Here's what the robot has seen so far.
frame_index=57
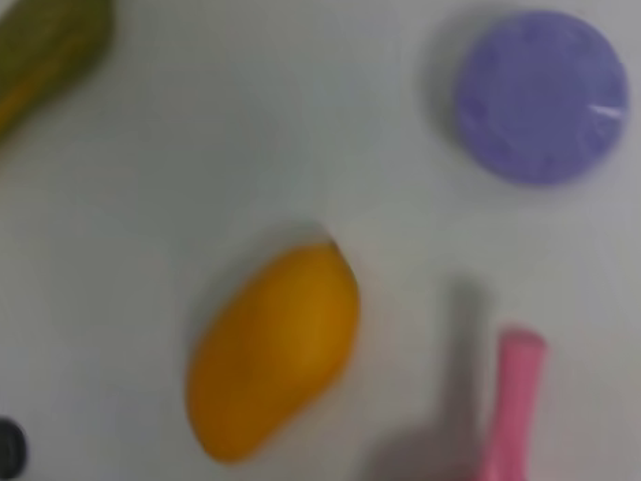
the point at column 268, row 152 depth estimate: 45.5 cm
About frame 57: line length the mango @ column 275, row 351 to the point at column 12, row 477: 20.9 cm
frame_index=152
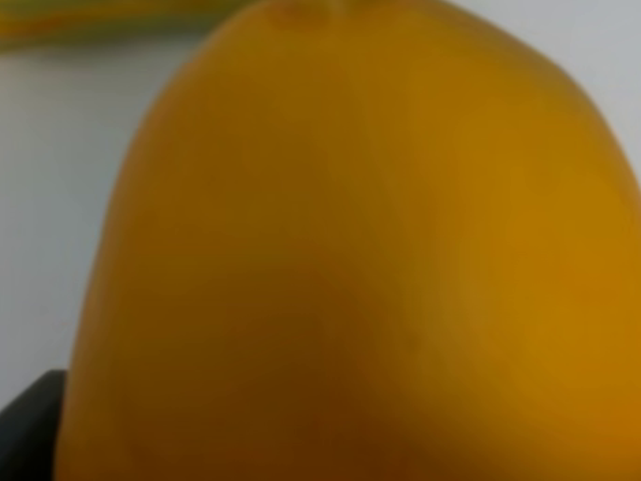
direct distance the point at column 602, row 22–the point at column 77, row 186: 21.4 cm
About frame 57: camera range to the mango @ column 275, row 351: 39.6 cm
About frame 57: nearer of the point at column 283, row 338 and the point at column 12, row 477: the point at column 283, row 338
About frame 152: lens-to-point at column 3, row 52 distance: 32.8 cm
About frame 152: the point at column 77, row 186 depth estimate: 32.1 cm
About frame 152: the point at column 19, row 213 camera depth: 32.1 cm
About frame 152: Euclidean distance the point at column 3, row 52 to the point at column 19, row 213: 6.6 cm
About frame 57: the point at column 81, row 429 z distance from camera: 48.4 cm
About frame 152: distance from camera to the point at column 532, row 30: 32.1 cm
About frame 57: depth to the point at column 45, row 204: 49.4 cm
